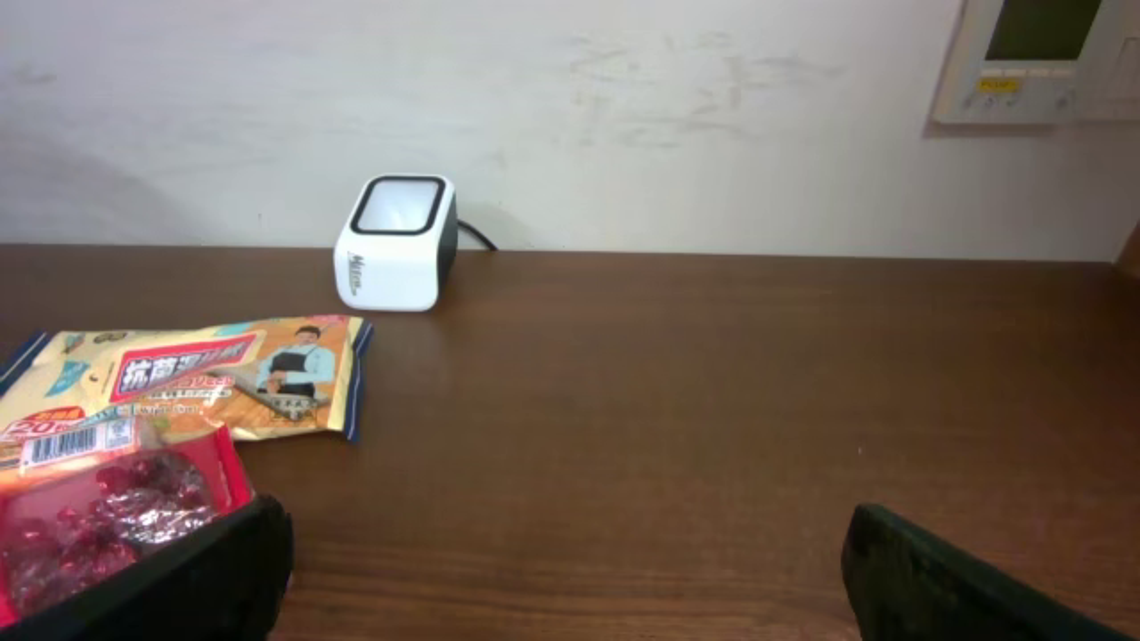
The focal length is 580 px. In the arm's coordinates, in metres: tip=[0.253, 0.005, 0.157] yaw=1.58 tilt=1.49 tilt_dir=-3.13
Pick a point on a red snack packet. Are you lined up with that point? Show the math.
Red snack packet: pixel (84, 522)
Where the gripper would land if lowered straight down: below the image
Gap right in the image ≈ -0.212 m
Gap up in the image ≈ 0.109 m
Image right, in the arm's axes = (cos(yaw), sin(yaw)) = (cos(1.58), sin(1.58)) = (-0.009, 1.000)
Image up, in the arm's axes = (-sin(yaw), cos(yaw)) = (-1.000, -0.009)
Move = gap right * image right + gap up * image up = -0.212 * (-0.009, 1.000) + 0.109 * (-1.000, -0.009) = (-0.107, -0.213) m
New position = tip + move = (0.253, 0.005) + (-0.107, -0.213) = (0.146, -0.208) m
Distance to move = sqrt((-0.107)^2 + (-0.213)^2) = 0.238 m
Lined up (within 0.02 m)? 0.238 >= 0.02, so no
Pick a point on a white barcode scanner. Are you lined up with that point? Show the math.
White barcode scanner: pixel (394, 255)
Where the gripper would land if lowered straight down: below the image
Gap right in the image ≈ -0.145 m
Gap up in the image ≈ 0.383 m
Image right, in the arm's axes = (cos(yaw), sin(yaw)) = (cos(1.58), sin(1.58)) = (-0.009, 1.000)
Image up, in the arm's axes = (-sin(yaw), cos(yaw)) = (-1.000, -0.009)
Move = gap right * image right + gap up * image up = -0.145 * (-0.009, 1.000) + 0.383 * (-1.000, -0.009) = (-0.382, -0.148) m
New position = tip + move = (0.253, 0.005) + (-0.382, -0.148) = (-0.129, -0.143) m
Distance to move = sqrt((-0.382)^2 + (-0.148)^2) = 0.410 m
Lined up (within 0.02 m)? 0.410 >= 0.02, so no
